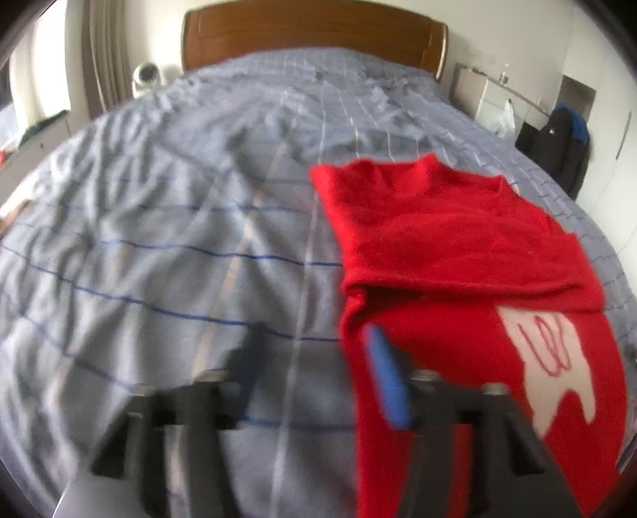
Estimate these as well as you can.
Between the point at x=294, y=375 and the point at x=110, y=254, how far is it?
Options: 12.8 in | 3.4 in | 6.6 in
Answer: 6.6 in
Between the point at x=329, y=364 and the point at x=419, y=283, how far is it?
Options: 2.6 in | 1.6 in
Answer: 2.6 in
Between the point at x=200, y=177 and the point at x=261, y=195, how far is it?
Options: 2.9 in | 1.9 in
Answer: 2.9 in
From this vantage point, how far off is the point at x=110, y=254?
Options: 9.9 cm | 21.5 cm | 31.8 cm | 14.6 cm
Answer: 14.6 cm
